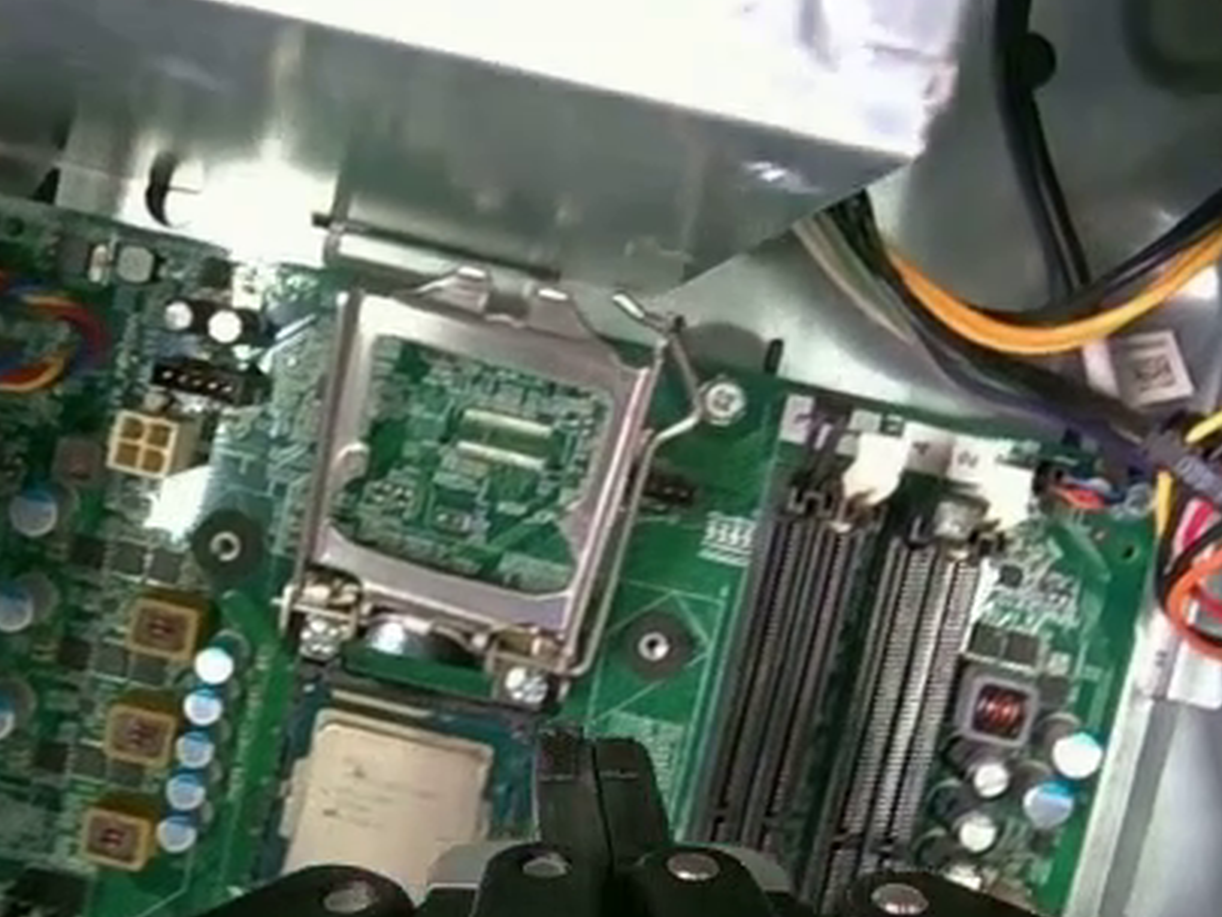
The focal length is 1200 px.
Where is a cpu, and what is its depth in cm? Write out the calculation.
Pixel: (388, 800)
Edge pixels: (293, 776), (490, 822)
Apparent size = √((490 - 293)² + (822 - 776)²) = 202 px
Actual size ≈ 3.4 cm
Distance = focal length · actual size / apparent size = 1200 · 3.4 / 202 = 20.2 cm
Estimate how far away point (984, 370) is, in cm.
19.3
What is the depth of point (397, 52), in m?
0.064
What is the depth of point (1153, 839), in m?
0.221
